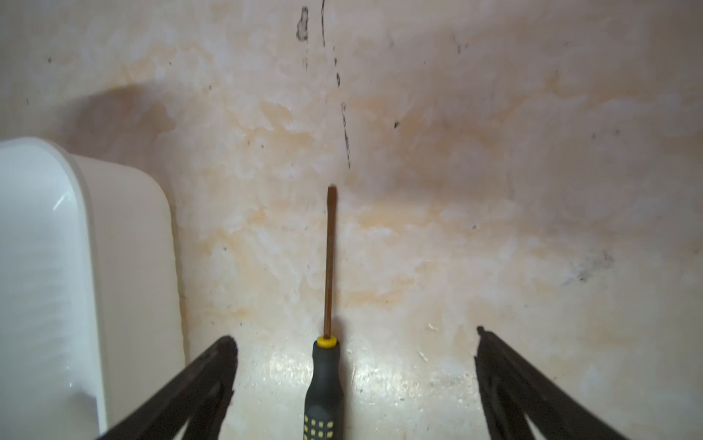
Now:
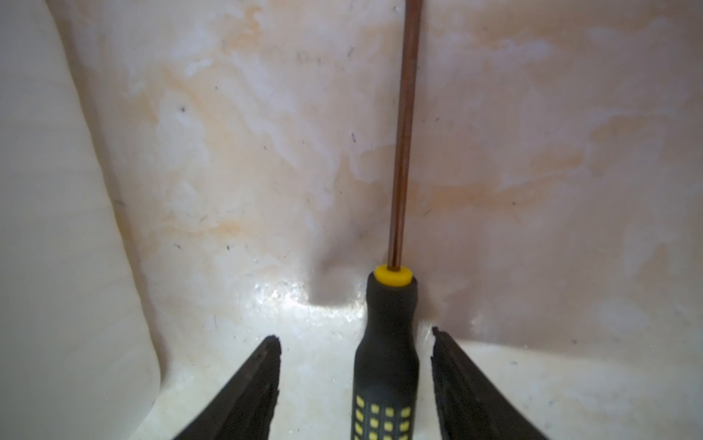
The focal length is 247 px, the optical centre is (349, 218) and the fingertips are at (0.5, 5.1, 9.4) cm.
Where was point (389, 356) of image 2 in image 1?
[323, 389]
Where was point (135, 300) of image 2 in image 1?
[181, 357]
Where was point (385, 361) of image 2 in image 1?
[320, 392]
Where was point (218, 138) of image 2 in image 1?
[241, 263]
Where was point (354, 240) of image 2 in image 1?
[309, 320]
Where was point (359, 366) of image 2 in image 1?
[307, 397]
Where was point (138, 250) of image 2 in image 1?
[188, 325]
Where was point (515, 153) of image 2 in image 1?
[383, 276]
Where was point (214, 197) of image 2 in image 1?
[236, 295]
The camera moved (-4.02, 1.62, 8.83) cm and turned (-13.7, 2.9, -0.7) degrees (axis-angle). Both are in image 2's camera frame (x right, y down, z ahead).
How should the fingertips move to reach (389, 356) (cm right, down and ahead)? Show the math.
Match in image 1: (323, 389)
Lens distortion: small
Corrected for the turn = (323, 389) rotated by (13.7, -2.9, 0.7) degrees = (313, 313)
Disparity in x = 313 - 389 = -76 px
Pixels from centre = 313 - 349 = -36 px
Depth = (focal length * move right - pixels from centre * move ahead) / disparity = (247 * (-4.02) - (-36) * 8.83) / (-76) = (-992.94 - (-317.88)) / (-76) = -675.06 / (-76) = 8.9 cm
Right of the camera ~ 1.4 cm
Down from the camera ~ 4.7 cm
Offset = (right, down, depth) - fingertips = (1.4, 4.7, 8.9) - (0.5, 5.1, 9.4) = (0.9, -0.4, -0.5) cm
Between the fingers? yes
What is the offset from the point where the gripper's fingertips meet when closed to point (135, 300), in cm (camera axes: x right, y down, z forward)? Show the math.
Match in image 1: (181, 357)
Lens distortion: small
Corrected for the turn = (181, 357) rotated by (13.7, -2.9, 0.7) degrees = (178, 289)
Disparity in x = 178 - 135 = 43 px
Pixels from centre = 178 - 349 = -171 px
Depth = (focal length * move right - pixels from centre * move ahead) / disparity = (247 * (-4.02) - (-171) * 8.83) / 43 = (-992.94 - (-1509.93)) / 43 = 516.99 / 43 = 12.0 cm
Right of the camera ~ -10.5 cm
Down from the camera ~ 3.8 cm
Offset = (right, down, depth) - fingertips = (-10.5, 3.8, 12.0) - (0.5, 5.1, 9.4) = (-11.0, -1.3, 2.6) cm
Between the fingers? no
